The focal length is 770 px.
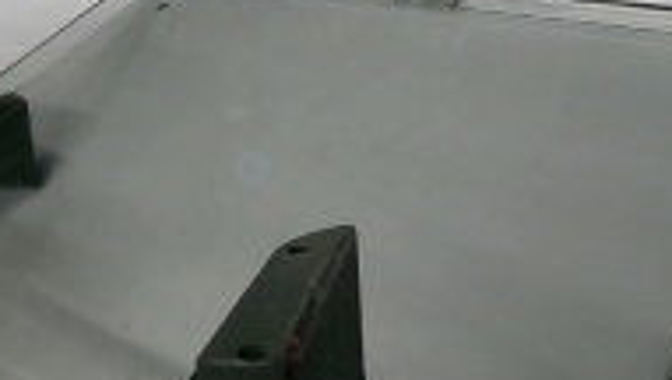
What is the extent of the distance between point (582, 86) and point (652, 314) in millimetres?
53

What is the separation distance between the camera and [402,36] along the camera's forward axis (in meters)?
0.18

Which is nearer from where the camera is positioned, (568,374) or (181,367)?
(568,374)

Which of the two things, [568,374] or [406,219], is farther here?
[406,219]

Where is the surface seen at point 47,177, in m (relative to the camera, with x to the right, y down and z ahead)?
(-0.077, -0.003, 0.228)

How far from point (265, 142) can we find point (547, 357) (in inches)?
3.61

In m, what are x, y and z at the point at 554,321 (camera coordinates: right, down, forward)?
(0.038, 0.023, 0.130)

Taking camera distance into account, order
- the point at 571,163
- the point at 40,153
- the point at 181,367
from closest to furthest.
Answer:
the point at 571,163 < the point at 181,367 < the point at 40,153

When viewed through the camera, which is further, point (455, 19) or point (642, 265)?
point (455, 19)

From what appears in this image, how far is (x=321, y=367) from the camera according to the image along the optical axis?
7.6cm

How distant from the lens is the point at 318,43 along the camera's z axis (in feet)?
0.65

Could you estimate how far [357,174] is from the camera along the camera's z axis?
0.17 metres

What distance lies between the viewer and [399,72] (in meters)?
0.18

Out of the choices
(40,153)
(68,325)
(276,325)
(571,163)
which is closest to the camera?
(276,325)

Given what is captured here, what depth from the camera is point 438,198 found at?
0.16m

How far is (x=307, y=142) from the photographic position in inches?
7.23

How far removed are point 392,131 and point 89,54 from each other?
0.383 feet

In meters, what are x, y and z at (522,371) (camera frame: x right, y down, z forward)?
(0.032, 0.031, 0.128)

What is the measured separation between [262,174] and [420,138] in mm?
41

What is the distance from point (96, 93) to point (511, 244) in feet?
0.47

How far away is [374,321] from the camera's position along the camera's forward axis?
0.491ft

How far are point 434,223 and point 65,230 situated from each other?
106 millimetres

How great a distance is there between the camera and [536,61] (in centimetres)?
16.1
